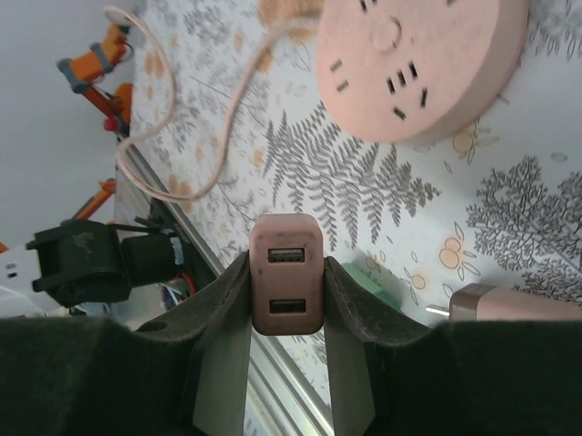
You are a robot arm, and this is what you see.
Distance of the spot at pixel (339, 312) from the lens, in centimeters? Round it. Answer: I'd say 9 cm.
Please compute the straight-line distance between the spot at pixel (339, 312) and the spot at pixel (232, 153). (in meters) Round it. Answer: Around 0.28 m.
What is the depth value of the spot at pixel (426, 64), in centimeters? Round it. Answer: The spot at pixel (426, 64) sits about 16 cm away.
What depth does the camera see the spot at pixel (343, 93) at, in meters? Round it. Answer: 0.19 m from the camera.
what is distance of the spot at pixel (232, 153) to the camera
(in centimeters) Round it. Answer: Roughly 35 cm.
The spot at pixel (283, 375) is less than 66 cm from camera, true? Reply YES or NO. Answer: YES
